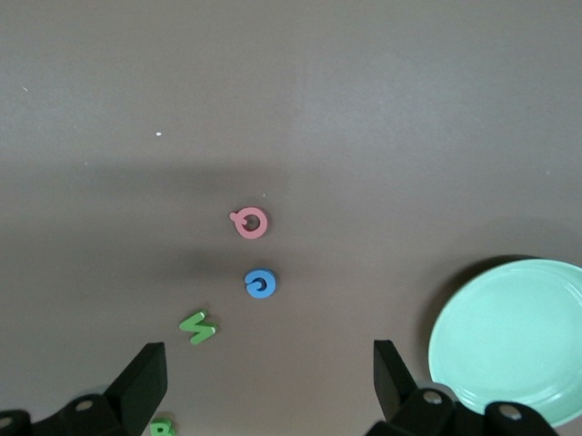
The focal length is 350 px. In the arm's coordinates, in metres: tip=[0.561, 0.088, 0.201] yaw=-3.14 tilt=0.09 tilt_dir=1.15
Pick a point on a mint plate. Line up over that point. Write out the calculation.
Mint plate: at (509, 340)
Spot straight below the gripper: (287, 238)
Offset right in the image ≈ 0.242 m
Offset up in the image ≈ -0.116 m
Image right, in the arm's axes = (cos(yaw), sin(yaw)) = (cos(-3.14), sin(-3.14)) = (-1.000, -0.002)
Image up, in the arm's axes = (-sin(yaw), cos(yaw)) = (0.002, -1.000)
Move = offset right × image right + offset up × image up = 0.242 × (-1.000, -0.002) + (-0.116) × (0.002, -1.000) = (-0.242, 0.116) m
Target = tip + move = (0.561, 0.088) + (-0.242, 0.116) = (0.319, 0.204) m
Distance to move = √((-0.242)² + 0.116²) = 0.268 m
Lined up before moving (within 0.02 m)? 0.268 ≥ 0.02, so no
